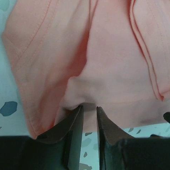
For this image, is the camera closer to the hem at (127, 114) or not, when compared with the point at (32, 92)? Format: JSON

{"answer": false}

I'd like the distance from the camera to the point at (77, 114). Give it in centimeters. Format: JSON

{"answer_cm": 11.5}

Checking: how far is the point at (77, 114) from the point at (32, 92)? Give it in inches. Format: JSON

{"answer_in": 1.9}

